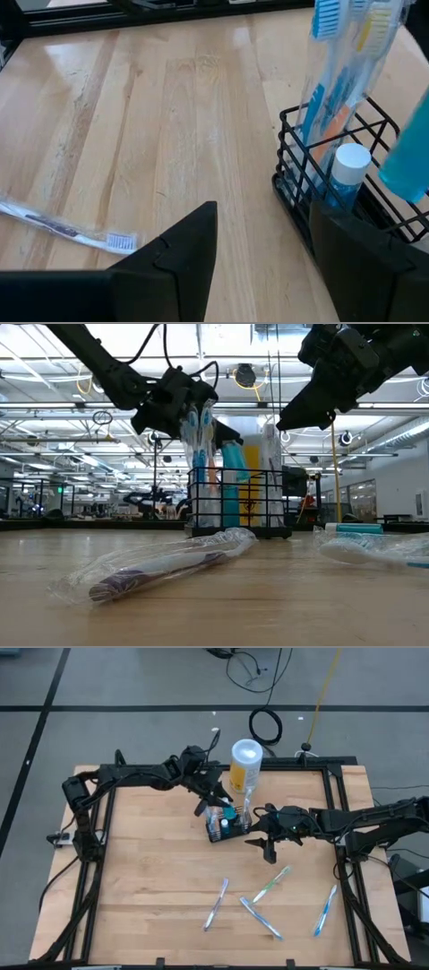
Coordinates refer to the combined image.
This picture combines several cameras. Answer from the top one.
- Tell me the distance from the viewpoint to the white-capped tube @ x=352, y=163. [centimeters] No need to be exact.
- around 18cm
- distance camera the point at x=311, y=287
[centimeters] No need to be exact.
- around 23cm
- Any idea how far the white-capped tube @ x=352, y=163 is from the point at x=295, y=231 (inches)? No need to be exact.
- around 4in
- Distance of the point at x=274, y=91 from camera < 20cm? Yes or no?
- no
